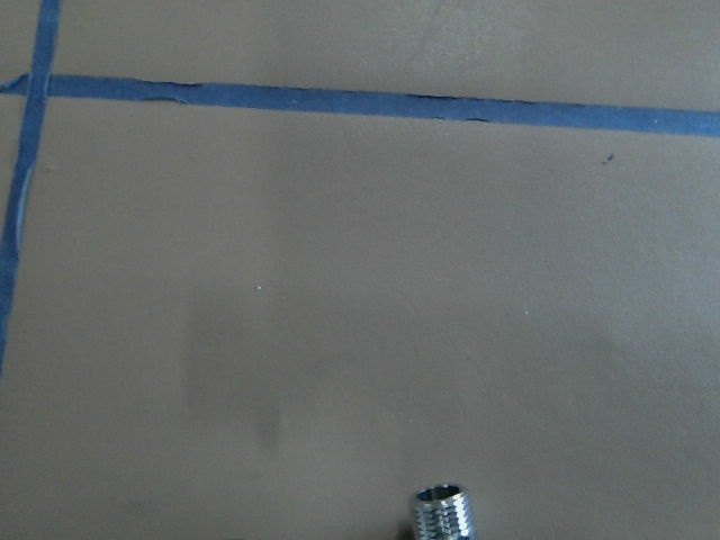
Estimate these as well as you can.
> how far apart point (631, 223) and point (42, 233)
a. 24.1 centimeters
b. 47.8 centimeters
a. 24.1 centimeters
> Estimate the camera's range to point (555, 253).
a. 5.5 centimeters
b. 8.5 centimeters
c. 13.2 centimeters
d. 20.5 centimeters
d. 20.5 centimeters
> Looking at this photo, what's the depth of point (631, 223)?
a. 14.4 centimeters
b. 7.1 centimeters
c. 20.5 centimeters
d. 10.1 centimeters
c. 20.5 centimeters
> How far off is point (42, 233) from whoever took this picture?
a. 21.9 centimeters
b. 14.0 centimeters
a. 21.9 centimeters
